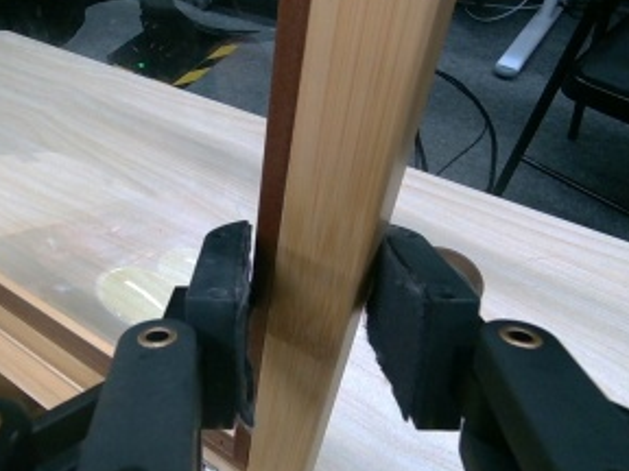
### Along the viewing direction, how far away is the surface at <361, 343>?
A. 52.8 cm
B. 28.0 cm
B.

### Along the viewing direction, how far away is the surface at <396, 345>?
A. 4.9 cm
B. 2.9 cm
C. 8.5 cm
C.

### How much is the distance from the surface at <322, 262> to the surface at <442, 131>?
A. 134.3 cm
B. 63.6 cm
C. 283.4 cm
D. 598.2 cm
A.

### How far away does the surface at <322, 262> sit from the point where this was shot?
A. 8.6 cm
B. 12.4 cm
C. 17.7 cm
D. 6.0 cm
A.

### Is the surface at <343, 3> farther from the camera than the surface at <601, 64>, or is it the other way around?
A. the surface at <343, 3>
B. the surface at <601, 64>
B.

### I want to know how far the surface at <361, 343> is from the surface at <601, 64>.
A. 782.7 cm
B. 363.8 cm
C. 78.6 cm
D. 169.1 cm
C.

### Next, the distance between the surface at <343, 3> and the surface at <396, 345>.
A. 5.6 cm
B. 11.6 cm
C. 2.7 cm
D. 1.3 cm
A.

